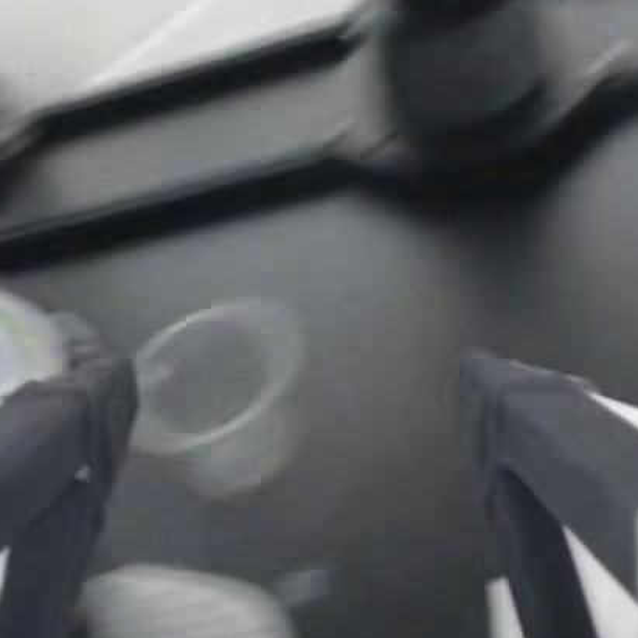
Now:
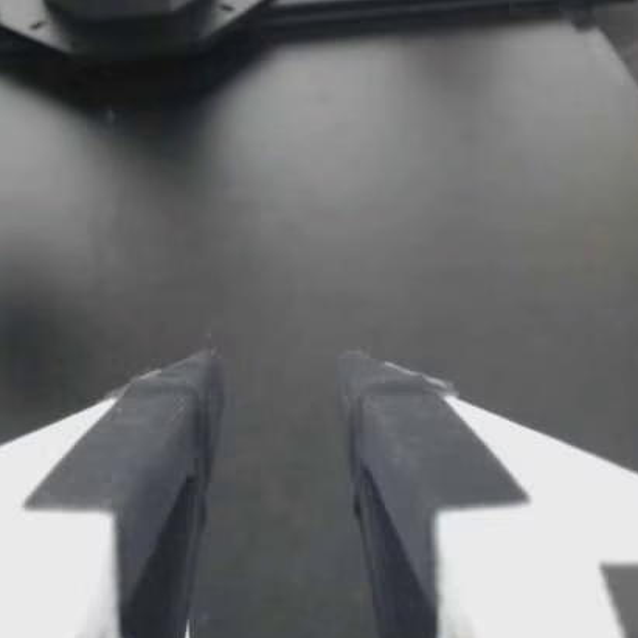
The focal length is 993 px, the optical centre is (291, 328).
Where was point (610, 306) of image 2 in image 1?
out of view
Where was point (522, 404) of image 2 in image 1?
out of view
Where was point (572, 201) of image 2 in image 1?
out of view
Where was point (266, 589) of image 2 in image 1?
out of view
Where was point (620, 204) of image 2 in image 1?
out of view
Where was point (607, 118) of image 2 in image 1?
out of view
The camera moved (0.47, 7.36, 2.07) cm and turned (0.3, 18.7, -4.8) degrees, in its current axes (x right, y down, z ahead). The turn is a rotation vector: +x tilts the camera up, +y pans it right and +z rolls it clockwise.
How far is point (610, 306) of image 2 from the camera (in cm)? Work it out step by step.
Same point in image 1: out of view, so can't triangulate
Depth ≈ 49.7 cm
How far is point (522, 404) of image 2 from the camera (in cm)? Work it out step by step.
Same point in image 1: out of view, so can't triangulate
Depth ≈ 45.8 cm
